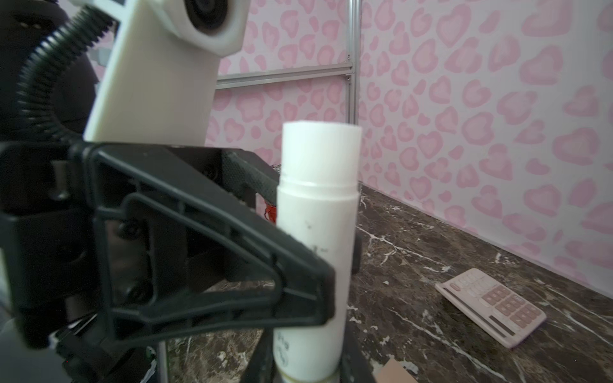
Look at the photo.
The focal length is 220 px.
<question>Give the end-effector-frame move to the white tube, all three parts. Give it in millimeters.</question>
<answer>4mm to the right; 61mm up; 12mm back</answer>
